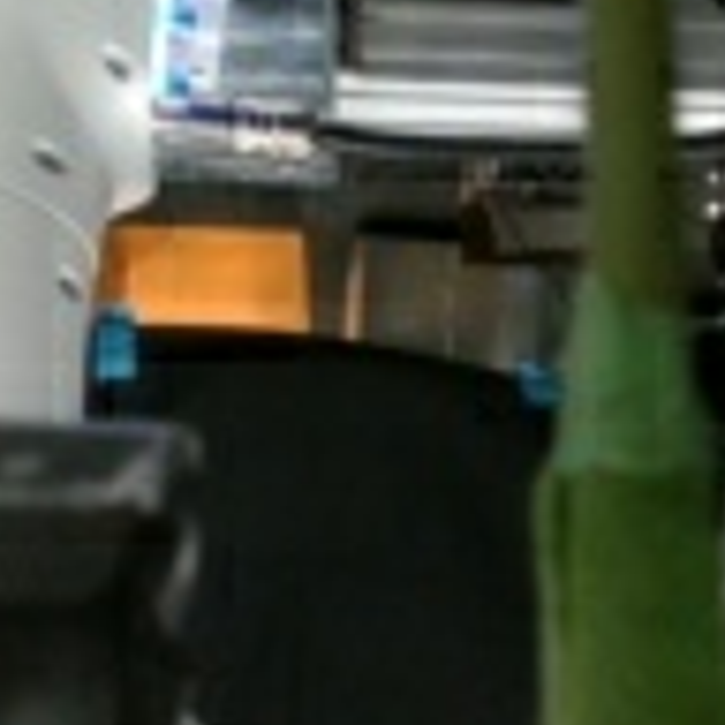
- The point at (207, 298) closer than the point at (502, 509)?
1: No 2: Yes
- 1: No
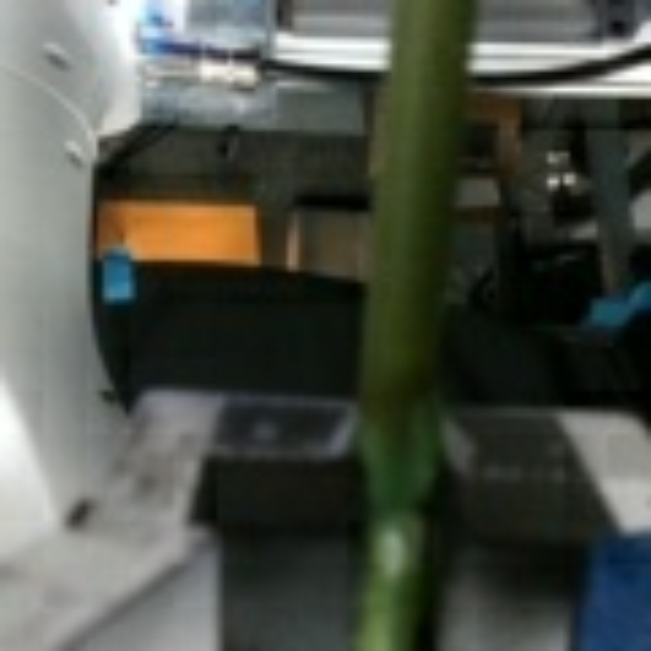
- The point at (306, 116) closer than the point at (154, 230)?
1: Yes 2: No
- 1: Yes
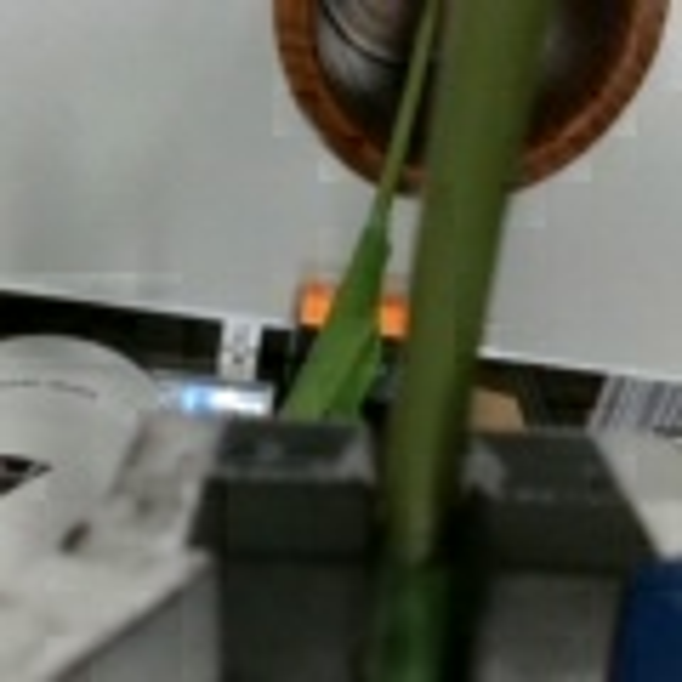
- The narrow leaf seen at (343, 343) closer than the green flower stem seen at (463, 315)?
1: Yes 2: No
- 2: No
